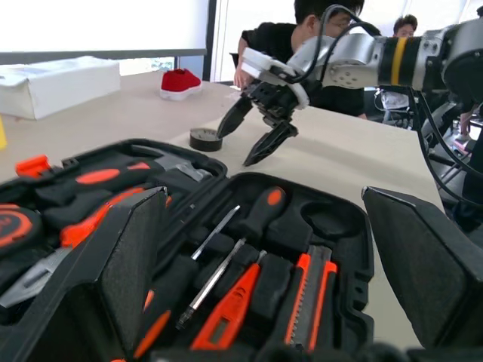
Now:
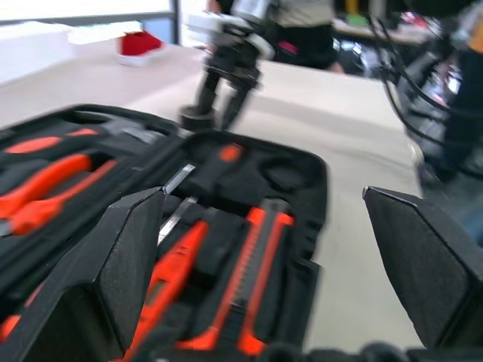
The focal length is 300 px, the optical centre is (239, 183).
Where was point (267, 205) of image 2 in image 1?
[314, 252]
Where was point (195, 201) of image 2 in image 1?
[245, 242]
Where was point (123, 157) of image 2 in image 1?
[177, 193]
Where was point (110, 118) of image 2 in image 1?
[162, 153]
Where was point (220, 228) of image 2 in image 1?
[273, 272]
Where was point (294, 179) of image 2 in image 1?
[335, 226]
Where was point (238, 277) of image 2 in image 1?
[294, 323]
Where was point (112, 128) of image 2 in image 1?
[164, 164]
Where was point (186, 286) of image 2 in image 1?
[243, 326]
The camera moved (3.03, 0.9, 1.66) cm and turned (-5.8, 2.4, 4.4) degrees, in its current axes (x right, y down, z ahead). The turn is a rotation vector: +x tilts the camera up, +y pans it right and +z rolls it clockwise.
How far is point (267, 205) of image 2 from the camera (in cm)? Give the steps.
Match in image 1: (314, 252)
Lens distortion: small
With the camera's turn undone = (314, 252) rotated by (5.8, -2.4, -4.4) degrees = (303, 215)
Shift in x = 303 - 267 = 36 px
Pixels from centre = 303 - 239 = 64 px
Depth = (focal length * move right - pixels from centre * move ahead) / shift = (300 * 3.03 - 64 * 1.66) / 36 = (909 - 106.24) / 36 = 802.76 / 36 = 22.3 cm
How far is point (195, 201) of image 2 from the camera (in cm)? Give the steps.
Match in image 1: (245, 242)
Lens distortion: small
With the camera's turn undone = (245, 242) rotated by (5.8, -2.4, -4.4) degrees = (236, 211)
Shift in x = 236 - 195 = 41 px
Pixels from centre = 236 - 239 = -3 px
Depth = (focal length * move right - pixels from centre * move ahead) / shift = (300 * 3.03 - (-3) * 1.66) / 41 = (909 - (-4.98)) / 41 = 913.98 / 41 = 22.3 cm
